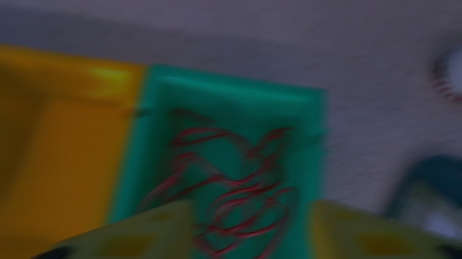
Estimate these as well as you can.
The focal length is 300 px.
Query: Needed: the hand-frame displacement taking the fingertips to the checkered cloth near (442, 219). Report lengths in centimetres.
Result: right 15.5, down 11.7 and forward 10.6
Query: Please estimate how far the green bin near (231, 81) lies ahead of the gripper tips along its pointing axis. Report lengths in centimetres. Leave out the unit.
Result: 11.9
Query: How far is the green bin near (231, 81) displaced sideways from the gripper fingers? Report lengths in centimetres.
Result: left 1.2
